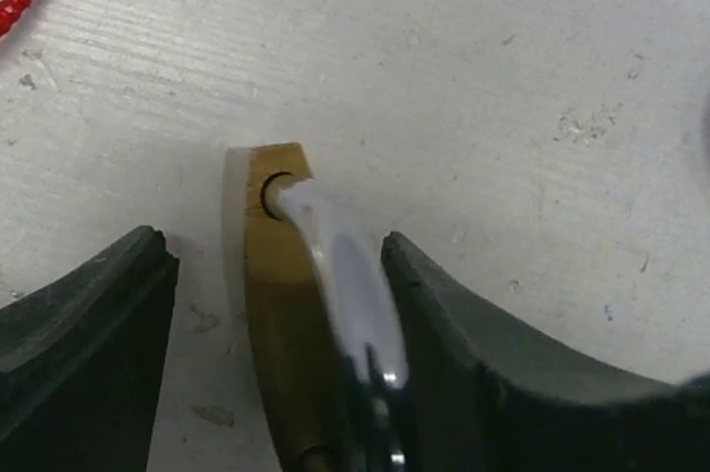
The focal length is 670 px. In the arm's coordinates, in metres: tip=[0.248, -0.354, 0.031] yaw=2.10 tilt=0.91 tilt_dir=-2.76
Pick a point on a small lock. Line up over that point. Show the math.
Small lock: pixel (267, 296)
Spot straight below the gripper: (269, 241)
Gap right in the image ≈ -0.002 m
Gap up in the image ≈ -0.010 m
Image right, in the arm's axes = (cos(yaw), sin(yaw)) = (cos(2.10), sin(2.10)) = (-0.505, 0.863)
Image up, in the arm's axes = (-sin(yaw), cos(yaw)) = (-0.863, -0.505)
Move = gap right * image right + gap up * image up = -0.002 * (-0.505, 0.863) + (-0.010) * (-0.863, -0.505) = (0.010, 0.003) m
Target = tip + move = (0.248, -0.354) + (0.010, 0.003) = (0.258, -0.351) m
Distance to move = sqrt(0.010^2 + 0.003^2) = 0.010 m
Lined up before the move (within 0.02 m)? 0.010 < 0.02, so yes
